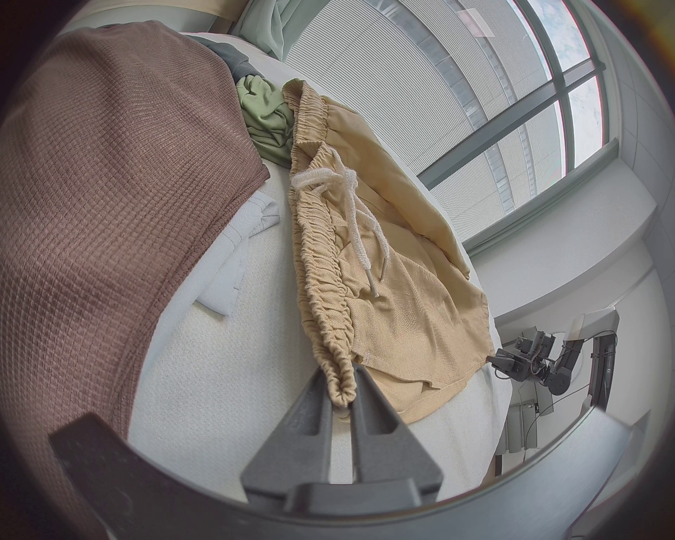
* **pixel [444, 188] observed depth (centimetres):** 127.8
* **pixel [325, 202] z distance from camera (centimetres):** 13.2
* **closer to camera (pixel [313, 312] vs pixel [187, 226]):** pixel [187, 226]
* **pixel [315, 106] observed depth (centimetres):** 13.7
